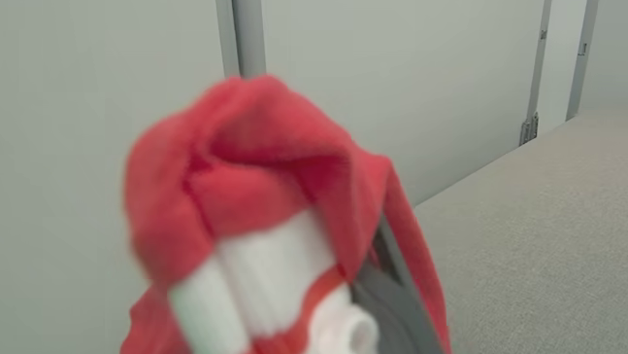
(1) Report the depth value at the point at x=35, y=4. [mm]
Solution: 530 millimeters or so.
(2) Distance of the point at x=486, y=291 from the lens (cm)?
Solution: The camera is 50.1 centimeters from the point at x=486, y=291.
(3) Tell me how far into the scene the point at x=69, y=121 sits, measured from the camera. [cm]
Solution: Maybe 58.8 centimeters.
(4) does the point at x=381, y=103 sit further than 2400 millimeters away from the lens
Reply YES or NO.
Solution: NO
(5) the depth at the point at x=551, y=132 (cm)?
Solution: I'd estimate 97.1 centimeters.
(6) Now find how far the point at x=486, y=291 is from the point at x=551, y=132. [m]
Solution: I get 0.609 meters.
